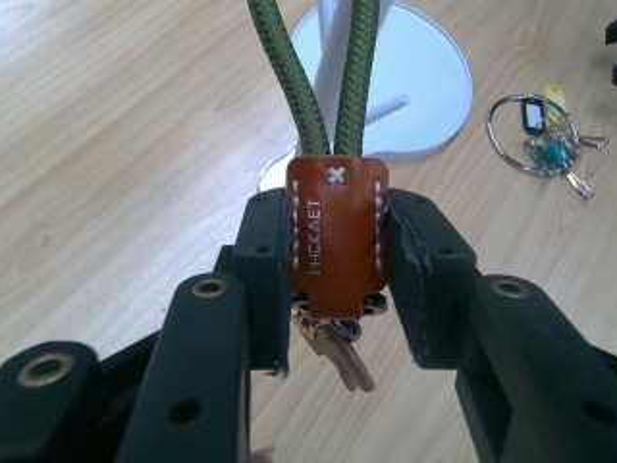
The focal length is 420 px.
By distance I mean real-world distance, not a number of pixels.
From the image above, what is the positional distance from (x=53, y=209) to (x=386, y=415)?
268 mm

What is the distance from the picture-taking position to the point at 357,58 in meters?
0.108

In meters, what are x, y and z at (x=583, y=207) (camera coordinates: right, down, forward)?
(0.249, -0.022, 0.375)

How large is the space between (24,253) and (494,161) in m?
0.376

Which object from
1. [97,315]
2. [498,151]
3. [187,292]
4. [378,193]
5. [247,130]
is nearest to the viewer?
[187,292]

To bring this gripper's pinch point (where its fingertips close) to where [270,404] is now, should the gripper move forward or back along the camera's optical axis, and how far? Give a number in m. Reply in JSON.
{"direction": "forward", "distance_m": 0.160}

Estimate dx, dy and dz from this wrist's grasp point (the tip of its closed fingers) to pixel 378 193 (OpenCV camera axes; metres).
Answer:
(0.007, -0.011, -0.009)

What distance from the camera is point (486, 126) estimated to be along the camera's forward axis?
38.5cm

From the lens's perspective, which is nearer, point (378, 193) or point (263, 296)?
point (263, 296)

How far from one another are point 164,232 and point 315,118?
21.6 centimetres

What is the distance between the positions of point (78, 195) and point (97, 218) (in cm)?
2.2

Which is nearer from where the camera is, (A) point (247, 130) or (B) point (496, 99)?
(A) point (247, 130)

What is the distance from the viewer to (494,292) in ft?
0.244

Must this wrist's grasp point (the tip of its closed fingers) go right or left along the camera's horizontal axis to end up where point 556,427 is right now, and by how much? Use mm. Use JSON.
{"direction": "right", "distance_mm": 19}

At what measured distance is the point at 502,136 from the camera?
38.5 cm

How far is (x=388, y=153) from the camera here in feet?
1.122

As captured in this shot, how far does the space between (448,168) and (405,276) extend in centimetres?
29.5

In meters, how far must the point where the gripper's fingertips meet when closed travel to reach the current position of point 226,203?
0.214

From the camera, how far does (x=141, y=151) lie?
12.34 inches

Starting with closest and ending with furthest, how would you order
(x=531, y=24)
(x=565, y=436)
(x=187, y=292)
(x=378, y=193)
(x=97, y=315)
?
(x=565, y=436) → (x=187, y=292) → (x=378, y=193) → (x=97, y=315) → (x=531, y=24)

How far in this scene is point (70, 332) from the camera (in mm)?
264

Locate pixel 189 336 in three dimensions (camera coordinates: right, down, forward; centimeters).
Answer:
(-1.8, 1.6, 6.4)

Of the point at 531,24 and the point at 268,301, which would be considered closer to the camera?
the point at 268,301

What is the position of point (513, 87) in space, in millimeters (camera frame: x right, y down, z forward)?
(202, -141, 409)

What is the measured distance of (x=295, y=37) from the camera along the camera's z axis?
363mm

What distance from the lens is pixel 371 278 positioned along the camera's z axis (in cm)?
10.2

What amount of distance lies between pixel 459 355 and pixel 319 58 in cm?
33.0
